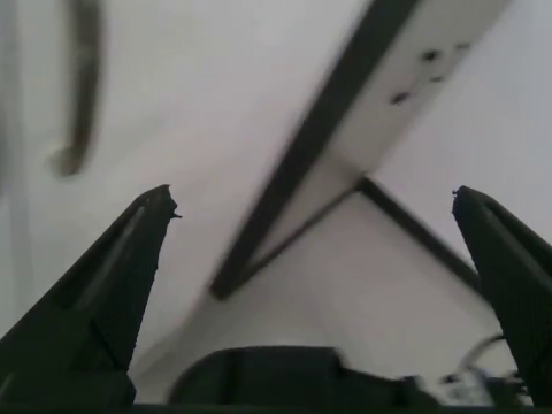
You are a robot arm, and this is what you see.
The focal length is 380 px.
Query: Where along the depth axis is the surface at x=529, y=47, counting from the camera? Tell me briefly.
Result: It's roughly 28.3 inches from the lens.
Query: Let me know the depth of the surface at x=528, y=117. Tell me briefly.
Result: Depth: 30.2 inches.
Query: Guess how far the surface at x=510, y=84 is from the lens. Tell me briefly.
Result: 30.0 inches from the camera.
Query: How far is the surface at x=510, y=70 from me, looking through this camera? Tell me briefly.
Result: 29.6 inches from the camera.
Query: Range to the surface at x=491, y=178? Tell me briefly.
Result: It's about 33.9 inches away.
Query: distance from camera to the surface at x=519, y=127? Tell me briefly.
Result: Maybe 30.9 inches.
